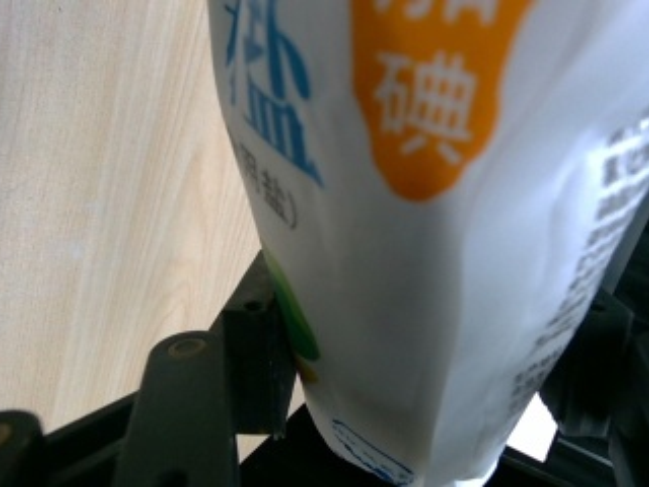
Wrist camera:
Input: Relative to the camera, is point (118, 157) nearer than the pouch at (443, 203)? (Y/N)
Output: N
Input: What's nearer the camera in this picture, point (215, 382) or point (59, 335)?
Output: point (215, 382)
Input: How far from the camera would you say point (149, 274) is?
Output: about 22.8 cm
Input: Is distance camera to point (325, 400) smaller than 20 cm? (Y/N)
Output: Y
